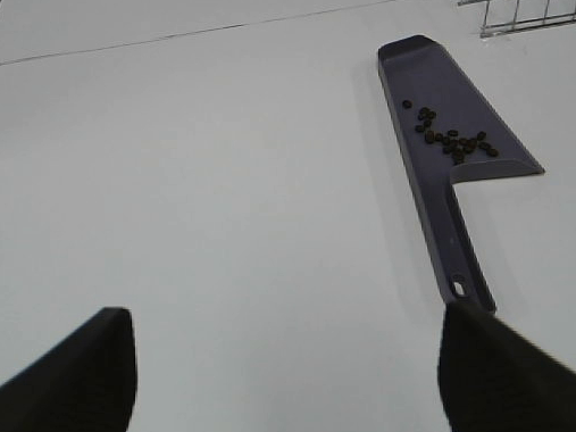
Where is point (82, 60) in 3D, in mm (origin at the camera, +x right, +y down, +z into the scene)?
(-244, -184, 662)

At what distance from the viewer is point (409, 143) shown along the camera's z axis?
0.525 m

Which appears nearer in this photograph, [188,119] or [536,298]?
[536,298]

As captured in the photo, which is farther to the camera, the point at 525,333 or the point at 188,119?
the point at 188,119

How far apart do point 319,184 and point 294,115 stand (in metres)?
0.102

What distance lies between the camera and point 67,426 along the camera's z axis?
87 mm

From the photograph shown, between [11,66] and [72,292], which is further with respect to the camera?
[11,66]

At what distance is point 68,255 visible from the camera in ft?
1.559

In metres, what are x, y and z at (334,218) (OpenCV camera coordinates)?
(0.040, 0.002, 0.479)

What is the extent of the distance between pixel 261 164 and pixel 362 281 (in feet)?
0.521

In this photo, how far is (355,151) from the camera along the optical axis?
53.0cm

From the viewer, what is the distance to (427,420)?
368mm

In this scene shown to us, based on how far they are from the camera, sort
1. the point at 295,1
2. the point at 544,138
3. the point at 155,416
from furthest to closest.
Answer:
the point at 295,1
the point at 544,138
the point at 155,416

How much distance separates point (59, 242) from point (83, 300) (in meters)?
0.070

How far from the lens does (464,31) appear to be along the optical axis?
64.9 cm

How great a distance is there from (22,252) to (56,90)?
0.229 m

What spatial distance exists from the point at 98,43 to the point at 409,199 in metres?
0.443

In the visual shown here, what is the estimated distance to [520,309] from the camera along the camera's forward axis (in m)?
0.413

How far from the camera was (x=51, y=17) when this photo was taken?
2.428 ft

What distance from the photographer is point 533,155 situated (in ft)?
1.681

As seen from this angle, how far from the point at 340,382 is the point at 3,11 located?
26.96 inches

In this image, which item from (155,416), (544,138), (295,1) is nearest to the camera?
(155,416)

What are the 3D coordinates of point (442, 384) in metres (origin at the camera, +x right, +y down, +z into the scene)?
(0.033, 0.036, 0.122)
